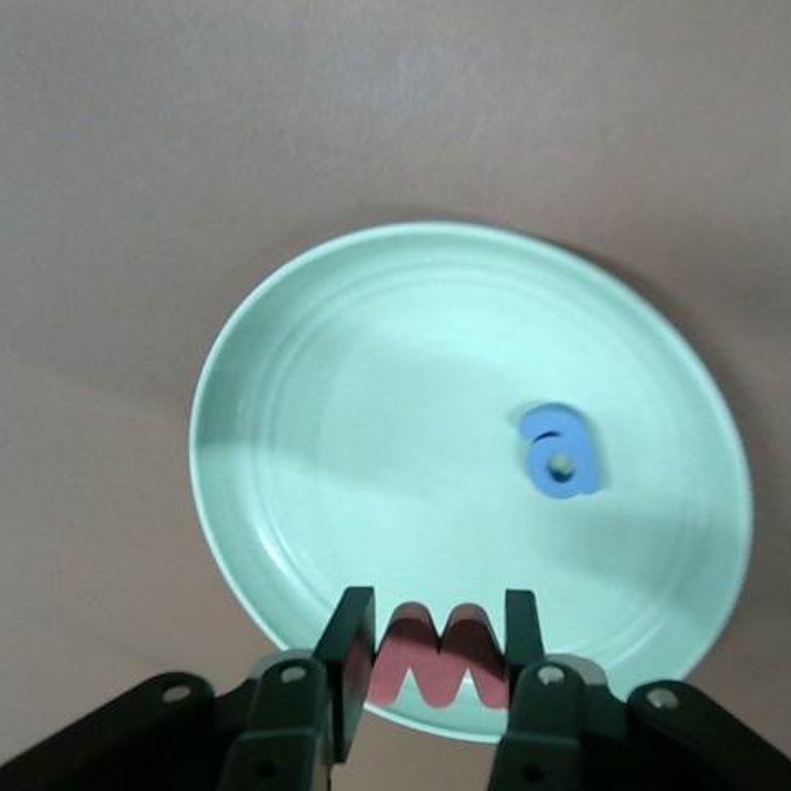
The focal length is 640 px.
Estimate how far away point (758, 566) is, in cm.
23.0
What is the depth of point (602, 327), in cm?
20.8
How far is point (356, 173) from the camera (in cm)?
21.8
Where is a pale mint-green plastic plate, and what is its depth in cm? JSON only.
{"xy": [368, 383], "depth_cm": 23.8}
